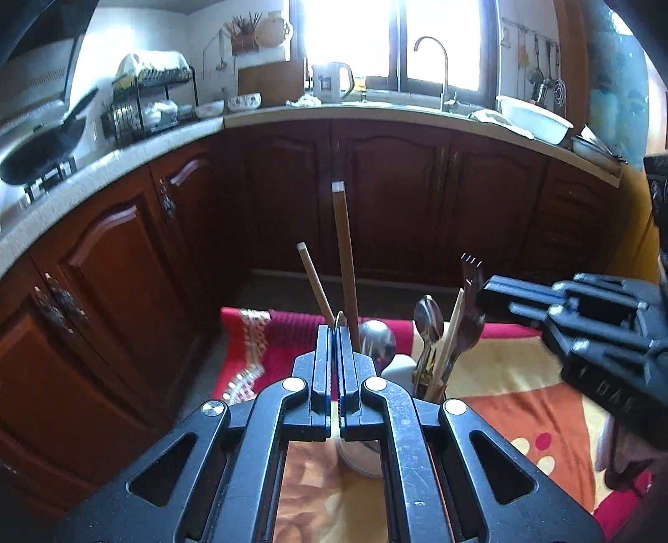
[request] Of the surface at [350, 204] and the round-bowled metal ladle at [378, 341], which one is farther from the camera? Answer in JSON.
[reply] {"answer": "surface at [350, 204]"}
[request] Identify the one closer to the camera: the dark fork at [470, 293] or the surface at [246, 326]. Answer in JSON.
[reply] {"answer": "dark fork at [470, 293]"}
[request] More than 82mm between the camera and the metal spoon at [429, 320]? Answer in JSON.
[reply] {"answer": true}
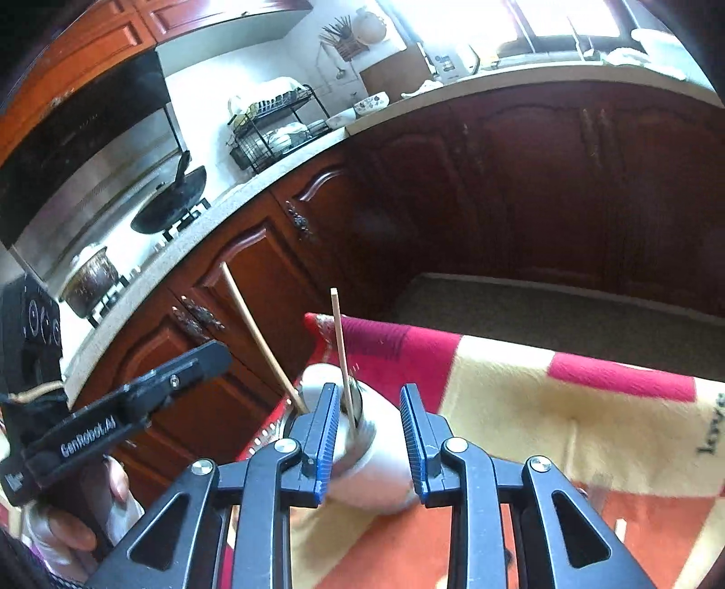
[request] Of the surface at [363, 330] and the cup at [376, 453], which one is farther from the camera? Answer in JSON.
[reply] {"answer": "surface at [363, 330]"}
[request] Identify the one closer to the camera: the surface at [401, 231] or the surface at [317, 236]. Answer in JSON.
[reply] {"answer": "surface at [317, 236]"}
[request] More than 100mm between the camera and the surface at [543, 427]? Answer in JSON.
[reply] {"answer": true}
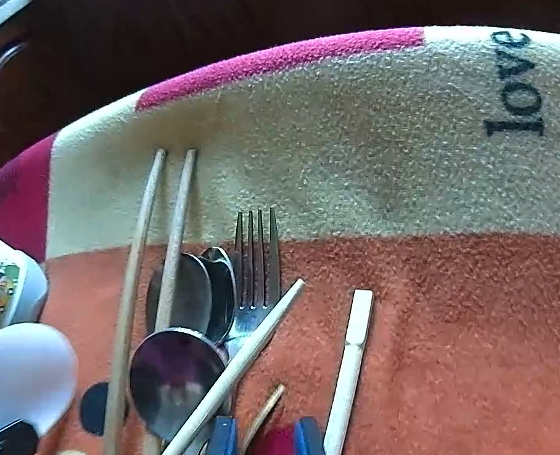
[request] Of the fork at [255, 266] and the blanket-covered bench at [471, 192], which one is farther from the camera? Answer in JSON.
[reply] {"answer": "fork"}
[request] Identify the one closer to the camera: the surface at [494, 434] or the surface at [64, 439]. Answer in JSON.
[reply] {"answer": "surface at [494, 434]"}
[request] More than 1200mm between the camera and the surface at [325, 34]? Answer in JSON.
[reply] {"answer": false}
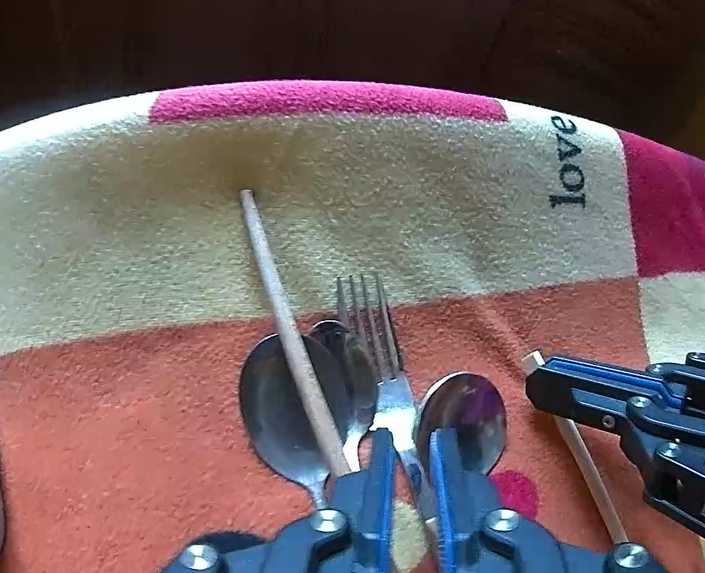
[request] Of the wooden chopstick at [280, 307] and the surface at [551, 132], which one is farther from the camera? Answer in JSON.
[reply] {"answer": "surface at [551, 132]"}
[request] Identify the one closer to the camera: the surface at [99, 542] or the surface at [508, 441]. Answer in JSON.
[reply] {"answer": "surface at [99, 542]"}
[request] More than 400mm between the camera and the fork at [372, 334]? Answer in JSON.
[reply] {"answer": false}
